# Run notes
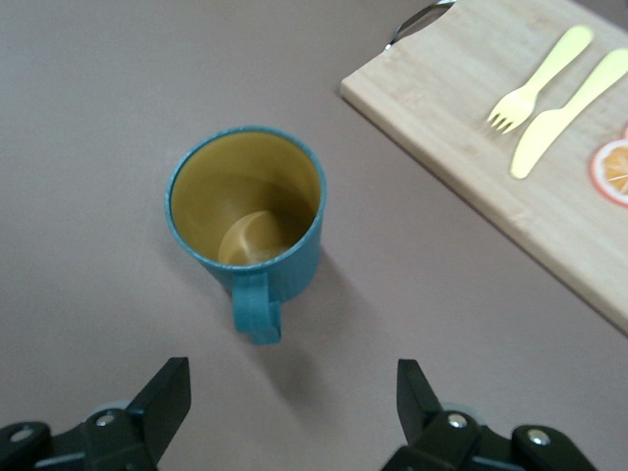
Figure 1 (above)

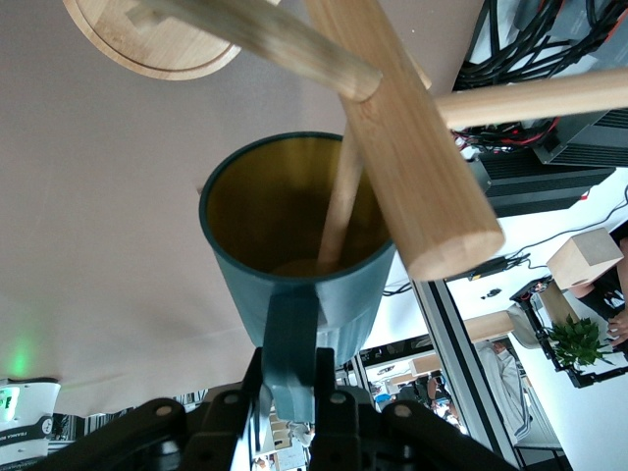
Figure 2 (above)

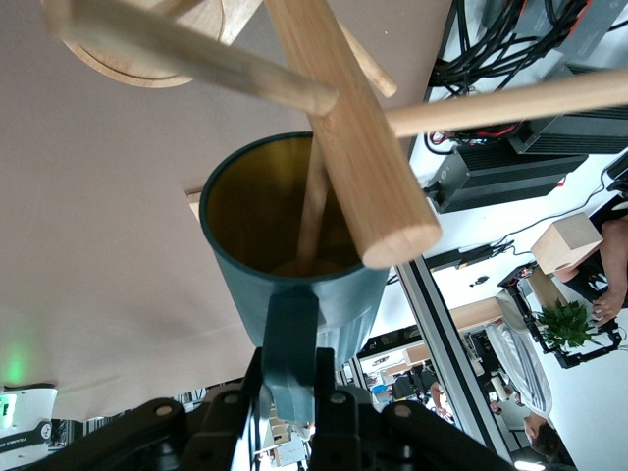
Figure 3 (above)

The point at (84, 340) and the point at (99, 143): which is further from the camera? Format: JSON {"result": "point at (84, 340)"}
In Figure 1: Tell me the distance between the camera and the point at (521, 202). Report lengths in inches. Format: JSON {"result_in": 11.1}
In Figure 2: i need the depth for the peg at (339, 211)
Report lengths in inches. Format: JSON {"result_in": 5.6}
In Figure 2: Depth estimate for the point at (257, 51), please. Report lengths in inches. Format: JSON {"result_in": 2.9}
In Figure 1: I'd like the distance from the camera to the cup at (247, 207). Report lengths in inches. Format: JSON {"result_in": 11.1}
